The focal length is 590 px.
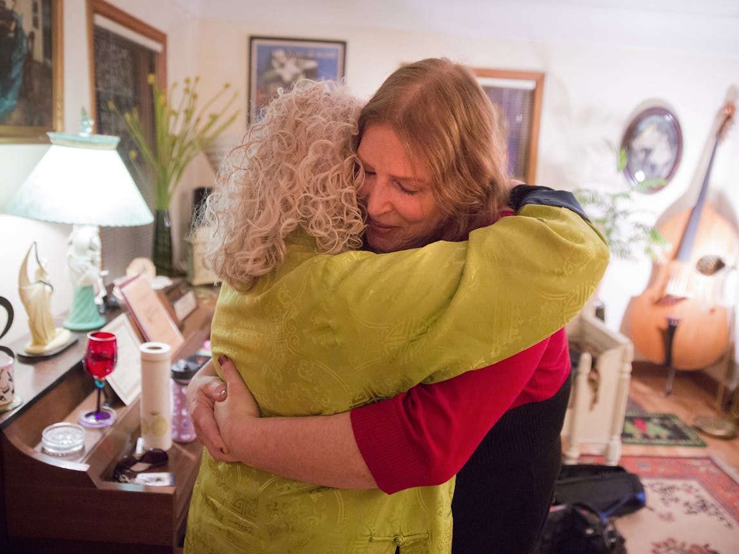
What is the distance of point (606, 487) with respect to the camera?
2774 millimetres

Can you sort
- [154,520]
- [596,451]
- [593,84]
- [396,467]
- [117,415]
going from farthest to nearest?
[593,84] > [596,451] > [117,415] > [154,520] > [396,467]

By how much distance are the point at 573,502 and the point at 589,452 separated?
73 cm

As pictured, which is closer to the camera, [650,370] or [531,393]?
[531,393]

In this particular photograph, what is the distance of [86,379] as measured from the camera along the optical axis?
1703 mm

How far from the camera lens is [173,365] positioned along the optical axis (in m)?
1.89

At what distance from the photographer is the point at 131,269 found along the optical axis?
92.4 inches

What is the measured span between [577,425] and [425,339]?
102 inches

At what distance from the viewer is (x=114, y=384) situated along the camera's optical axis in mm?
1663

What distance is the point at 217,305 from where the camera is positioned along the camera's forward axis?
1082mm

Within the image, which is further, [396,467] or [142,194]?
[142,194]

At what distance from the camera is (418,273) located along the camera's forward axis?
0.82 m

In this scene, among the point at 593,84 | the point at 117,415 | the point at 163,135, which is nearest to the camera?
the point at 117,415

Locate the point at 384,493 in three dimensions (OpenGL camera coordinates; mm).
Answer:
(24, -337, -923)

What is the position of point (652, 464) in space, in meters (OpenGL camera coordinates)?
(1.56, -1.03, -3.23)

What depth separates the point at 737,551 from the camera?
8.38 feet

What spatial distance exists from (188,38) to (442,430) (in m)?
3.37

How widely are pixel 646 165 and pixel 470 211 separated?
11.8ft

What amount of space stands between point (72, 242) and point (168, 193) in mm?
1120

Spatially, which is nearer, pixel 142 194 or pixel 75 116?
pixel 75 116

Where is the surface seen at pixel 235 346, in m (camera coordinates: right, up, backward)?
(-0.22, -0.11, -0.98)

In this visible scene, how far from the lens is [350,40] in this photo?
12.4 ft

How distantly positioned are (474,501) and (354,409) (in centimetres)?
45
